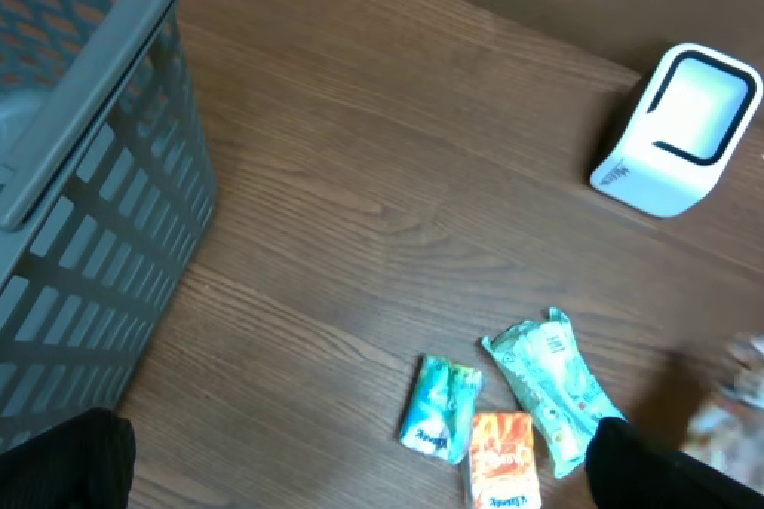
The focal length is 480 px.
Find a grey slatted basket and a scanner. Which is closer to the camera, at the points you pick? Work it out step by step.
Grey slatted basket: at (14, 223), depth ~ 15.2 cm
Scanner: at (677, 129), depth ~ 41.0 cm
Depths: 15.2 < 41.0
Closer: grey slatted basket
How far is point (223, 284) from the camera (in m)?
0.431
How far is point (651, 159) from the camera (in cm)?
41.0
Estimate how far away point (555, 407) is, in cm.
38.8
